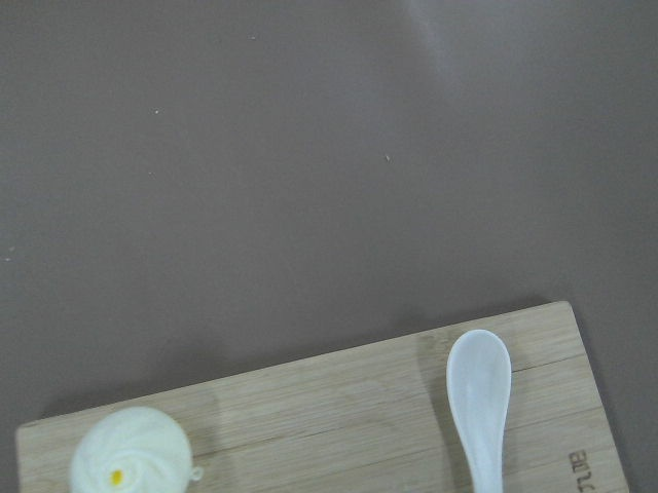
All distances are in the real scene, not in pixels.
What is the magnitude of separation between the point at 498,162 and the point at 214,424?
9.52 inches

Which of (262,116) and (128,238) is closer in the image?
(128,238)

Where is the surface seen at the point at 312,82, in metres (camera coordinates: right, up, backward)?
(-0.012, 0.115, -0.329)

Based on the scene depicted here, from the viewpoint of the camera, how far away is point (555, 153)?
1.064ft

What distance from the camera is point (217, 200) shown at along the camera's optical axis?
0.308 metres

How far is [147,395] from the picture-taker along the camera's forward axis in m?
0.267

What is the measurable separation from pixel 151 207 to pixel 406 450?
0.695ft

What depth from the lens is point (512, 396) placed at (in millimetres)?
273

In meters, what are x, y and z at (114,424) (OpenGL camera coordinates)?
(-0.110, -0.090, -0.245)

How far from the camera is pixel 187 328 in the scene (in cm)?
28.8

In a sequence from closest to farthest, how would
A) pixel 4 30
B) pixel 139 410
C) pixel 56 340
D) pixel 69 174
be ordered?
1. pixel 139 410
2. pixel 56 340
3. pixel 69 174
4. pixel 4 30

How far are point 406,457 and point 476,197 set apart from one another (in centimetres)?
16.7

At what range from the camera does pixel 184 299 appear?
11.50 inches

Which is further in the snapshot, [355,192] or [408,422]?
[355,192]

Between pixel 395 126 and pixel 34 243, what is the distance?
24.2 centimetres

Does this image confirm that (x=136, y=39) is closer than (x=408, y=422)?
No

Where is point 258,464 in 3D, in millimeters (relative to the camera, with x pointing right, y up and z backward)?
(-39, -117, -260)

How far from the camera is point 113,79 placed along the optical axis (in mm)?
323

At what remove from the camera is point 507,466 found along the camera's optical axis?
0.265 metres

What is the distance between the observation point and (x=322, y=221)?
308 millimetres

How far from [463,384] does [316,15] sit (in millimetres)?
266

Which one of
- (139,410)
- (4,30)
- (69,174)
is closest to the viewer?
(139,410)

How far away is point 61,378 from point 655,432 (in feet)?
1.163
